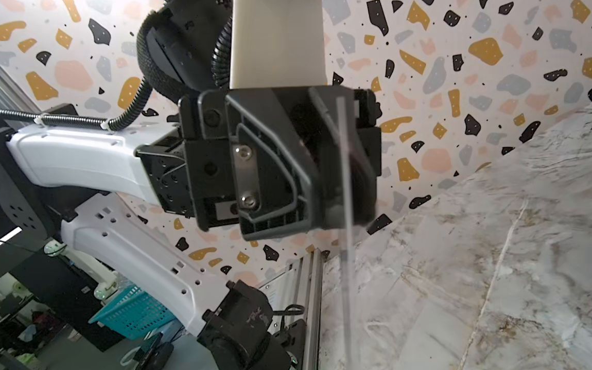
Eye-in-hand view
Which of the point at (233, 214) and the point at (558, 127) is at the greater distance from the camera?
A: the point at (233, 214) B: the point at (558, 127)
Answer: B
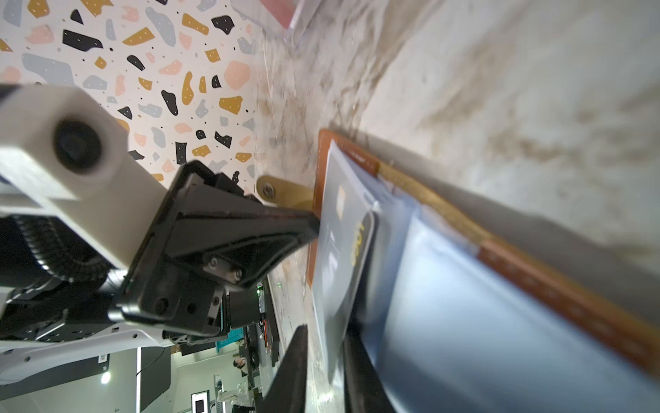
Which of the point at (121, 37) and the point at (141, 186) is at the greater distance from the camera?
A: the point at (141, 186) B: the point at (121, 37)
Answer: B
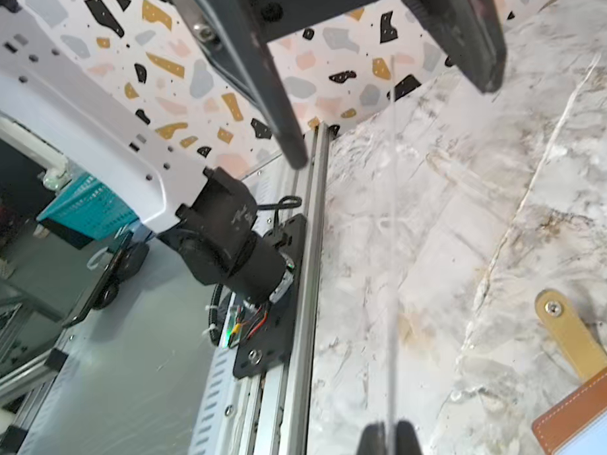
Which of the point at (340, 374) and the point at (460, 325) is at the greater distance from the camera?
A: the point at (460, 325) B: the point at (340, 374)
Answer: B
